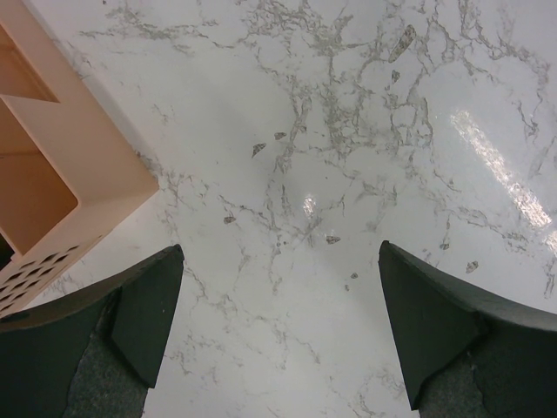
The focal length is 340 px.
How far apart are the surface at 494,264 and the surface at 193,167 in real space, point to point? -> 243 mm
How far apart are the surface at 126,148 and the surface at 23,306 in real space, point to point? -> 205 mm
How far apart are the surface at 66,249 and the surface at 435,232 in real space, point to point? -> 287 mm
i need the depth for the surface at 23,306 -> 337 mm
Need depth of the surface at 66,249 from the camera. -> 270 mm
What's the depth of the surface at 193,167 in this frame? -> 280 mm
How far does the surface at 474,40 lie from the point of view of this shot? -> 226 mm
